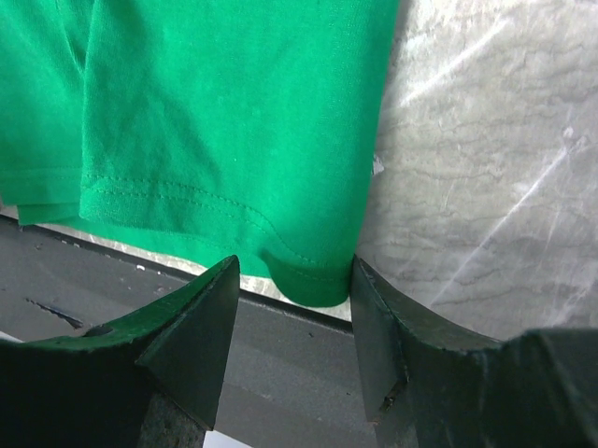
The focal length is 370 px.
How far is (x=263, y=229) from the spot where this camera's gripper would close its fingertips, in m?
0.020

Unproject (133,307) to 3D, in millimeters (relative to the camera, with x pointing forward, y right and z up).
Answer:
(224, -107, -53)

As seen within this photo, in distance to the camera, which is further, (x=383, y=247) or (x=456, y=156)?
(x=383, y=247)

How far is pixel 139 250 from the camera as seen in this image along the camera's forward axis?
203 millimetres

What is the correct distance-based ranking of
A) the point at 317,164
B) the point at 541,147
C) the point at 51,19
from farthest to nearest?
1. the point at 51,19
2. the point at 317,164
3. the point at 541,147

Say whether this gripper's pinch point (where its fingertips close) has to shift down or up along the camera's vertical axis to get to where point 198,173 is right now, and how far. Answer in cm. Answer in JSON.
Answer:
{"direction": "up", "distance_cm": 3.9}

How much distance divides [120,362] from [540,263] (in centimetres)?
12.4

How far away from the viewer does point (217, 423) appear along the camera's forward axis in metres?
0.240

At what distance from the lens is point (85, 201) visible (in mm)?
146

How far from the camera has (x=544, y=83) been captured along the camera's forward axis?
0.329ft

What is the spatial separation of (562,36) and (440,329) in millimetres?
83

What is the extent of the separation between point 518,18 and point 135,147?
0.136 meters

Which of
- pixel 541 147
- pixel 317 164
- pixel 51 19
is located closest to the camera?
pixel 541 147

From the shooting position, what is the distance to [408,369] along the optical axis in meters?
0.064

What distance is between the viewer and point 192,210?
0.511 ft

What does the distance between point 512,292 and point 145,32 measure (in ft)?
0.538

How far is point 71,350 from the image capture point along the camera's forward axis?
45 mm

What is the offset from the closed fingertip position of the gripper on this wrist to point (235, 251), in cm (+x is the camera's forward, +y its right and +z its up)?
(1.5, -2.6, 0.5)

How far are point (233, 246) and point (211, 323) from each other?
0.190ft

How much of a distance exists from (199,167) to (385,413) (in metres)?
0.112

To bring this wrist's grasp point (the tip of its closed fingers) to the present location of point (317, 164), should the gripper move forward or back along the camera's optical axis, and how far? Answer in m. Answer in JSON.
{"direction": "back", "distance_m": 0.019}

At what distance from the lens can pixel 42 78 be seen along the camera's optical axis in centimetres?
17.4

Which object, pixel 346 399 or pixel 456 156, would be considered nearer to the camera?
pixel 456 156

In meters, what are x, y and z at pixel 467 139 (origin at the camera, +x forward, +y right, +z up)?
(0.114, 0.050, 0.026)

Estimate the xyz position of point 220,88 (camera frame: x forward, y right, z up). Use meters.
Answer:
(0.137, -0.032, 0.050)

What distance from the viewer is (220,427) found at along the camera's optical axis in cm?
24.1
